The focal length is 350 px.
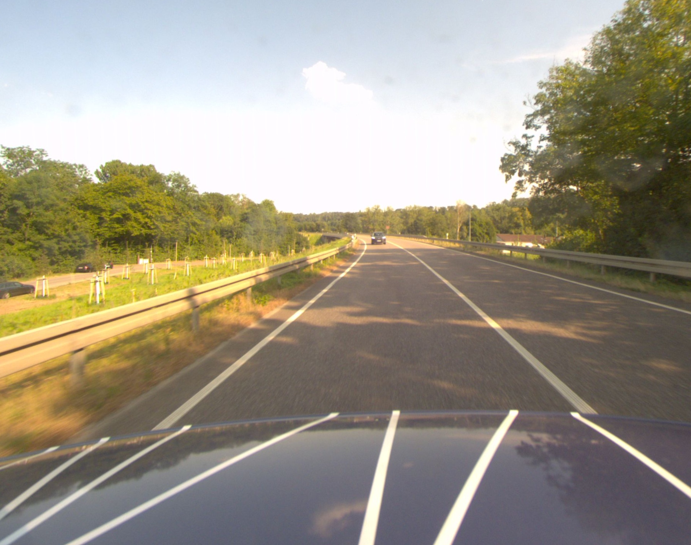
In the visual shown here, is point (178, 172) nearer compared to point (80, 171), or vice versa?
point (80, 171)

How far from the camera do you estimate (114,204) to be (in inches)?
2617

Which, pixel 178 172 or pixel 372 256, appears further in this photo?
pixel 178 172

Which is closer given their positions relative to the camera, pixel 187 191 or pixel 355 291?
pixel 355 291

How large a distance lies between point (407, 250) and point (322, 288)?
707 inches

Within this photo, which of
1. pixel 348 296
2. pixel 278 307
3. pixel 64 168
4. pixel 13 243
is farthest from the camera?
pixel 64 168

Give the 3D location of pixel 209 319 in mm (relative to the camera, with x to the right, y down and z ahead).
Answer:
(-2549, 858, 7259)

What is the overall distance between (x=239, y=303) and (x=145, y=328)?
3.06 m

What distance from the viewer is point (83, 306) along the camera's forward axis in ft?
87.9

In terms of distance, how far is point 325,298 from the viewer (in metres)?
9.19

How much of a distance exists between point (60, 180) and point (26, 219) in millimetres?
19148

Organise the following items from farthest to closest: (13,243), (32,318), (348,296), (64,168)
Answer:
(64,168)
(13,243)
(32,318)
(348,296)

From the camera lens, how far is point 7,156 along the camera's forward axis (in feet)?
238

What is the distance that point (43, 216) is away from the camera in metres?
51.4

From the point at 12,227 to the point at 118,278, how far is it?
17623mm

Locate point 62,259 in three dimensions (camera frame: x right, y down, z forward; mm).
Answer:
(-40099, -2191, 56750)

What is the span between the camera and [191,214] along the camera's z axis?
80.6 meters

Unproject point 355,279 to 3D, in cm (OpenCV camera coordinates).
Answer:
(39, 24, 1268)

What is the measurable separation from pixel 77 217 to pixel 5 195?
8.85 metres

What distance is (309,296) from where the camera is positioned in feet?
31.9

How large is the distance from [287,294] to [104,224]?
71810mm

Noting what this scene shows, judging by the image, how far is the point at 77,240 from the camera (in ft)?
186

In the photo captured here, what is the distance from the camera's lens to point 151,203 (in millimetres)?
73782
